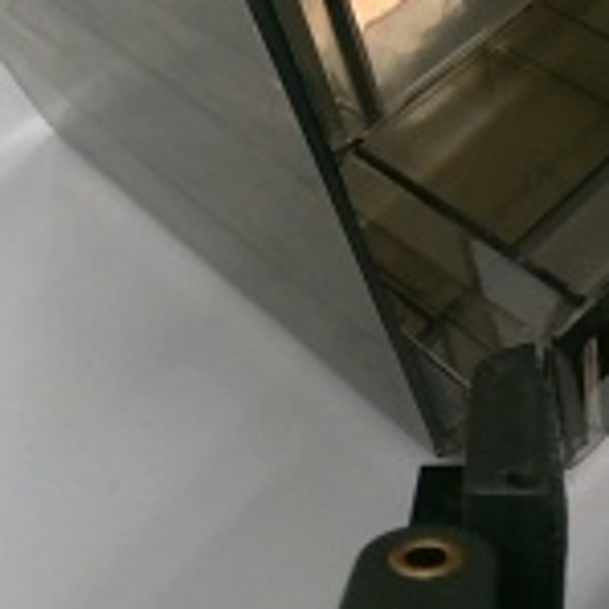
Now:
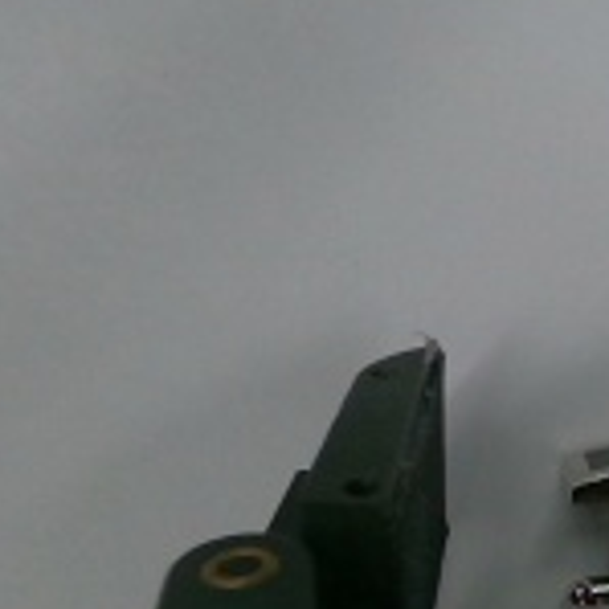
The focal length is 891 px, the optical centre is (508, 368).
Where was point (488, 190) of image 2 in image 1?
out of view
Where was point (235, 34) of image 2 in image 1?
out of view
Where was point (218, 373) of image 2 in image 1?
out of view
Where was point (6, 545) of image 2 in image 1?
out of view
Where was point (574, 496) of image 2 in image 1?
out of view
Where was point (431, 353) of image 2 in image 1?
on the gripper
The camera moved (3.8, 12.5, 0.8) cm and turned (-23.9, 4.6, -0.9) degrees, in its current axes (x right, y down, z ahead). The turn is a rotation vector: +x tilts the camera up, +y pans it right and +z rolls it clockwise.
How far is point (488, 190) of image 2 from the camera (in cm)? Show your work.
Match in image 1: out of view, so can't triangulate
Depth by eye: about 12.5 cm
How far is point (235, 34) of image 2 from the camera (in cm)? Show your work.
Match in image 1: out of view, so can't triangulate
Depth by eye: about 12.8 cm
